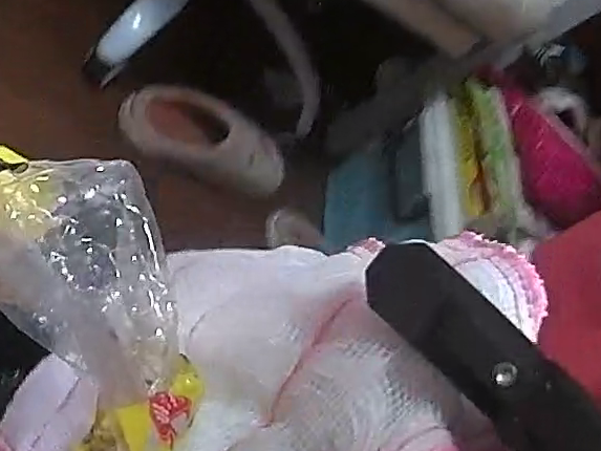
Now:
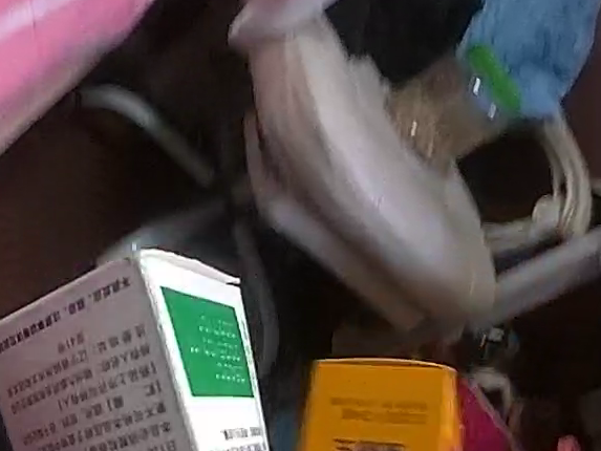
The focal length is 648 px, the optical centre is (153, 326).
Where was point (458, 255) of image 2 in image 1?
out of view
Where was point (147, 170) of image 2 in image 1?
out of view
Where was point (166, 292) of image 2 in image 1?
moved
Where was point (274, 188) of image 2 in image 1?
out of view
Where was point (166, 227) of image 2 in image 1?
out of view
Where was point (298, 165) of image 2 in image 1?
out of view
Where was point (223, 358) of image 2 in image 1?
moved
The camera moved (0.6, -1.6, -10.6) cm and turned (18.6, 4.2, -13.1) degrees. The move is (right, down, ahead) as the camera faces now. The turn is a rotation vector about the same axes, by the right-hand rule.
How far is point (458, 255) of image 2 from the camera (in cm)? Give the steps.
Same point in image 1: out of view, so can't triangulate
Estimated depth: about 79.3 cm
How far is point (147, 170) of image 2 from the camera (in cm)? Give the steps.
Same point in image 1: out of view, so can't triangulate
Estimated depth: about 118.8 cm
